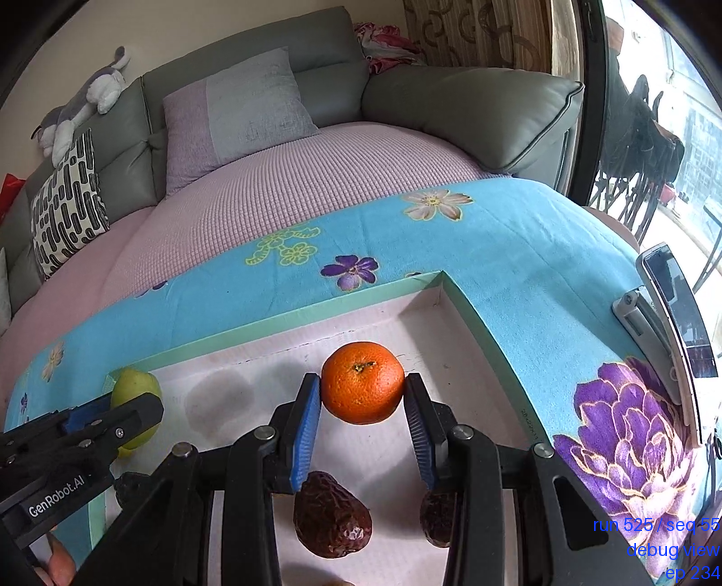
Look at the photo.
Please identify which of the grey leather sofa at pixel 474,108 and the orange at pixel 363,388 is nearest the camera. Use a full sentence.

Of the grey leather sofa at pixel 474,108 and the orange at pixel 363,388, the lower depth value goes to the orange.

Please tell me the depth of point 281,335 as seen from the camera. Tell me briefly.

The range from the camera to point 281,335 is 17.8 centimeters.

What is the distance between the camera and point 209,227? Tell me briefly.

Point 209,227 sits 33.9 centimeters from the camera.

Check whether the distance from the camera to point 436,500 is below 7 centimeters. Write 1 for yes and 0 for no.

0

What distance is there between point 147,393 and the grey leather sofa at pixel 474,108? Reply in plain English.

Straight-line distance, point 147,393 to the grey leather sofa at pixel 474,108: 55.9 centimeters.

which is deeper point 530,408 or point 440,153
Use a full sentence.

Between point 530,408 and point 440,153, the more distant from the lens is point 440,153.

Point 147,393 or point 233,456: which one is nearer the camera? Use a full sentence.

Comparing point 147,393 with point 233,456, the nearer to the camera is point 233,456.

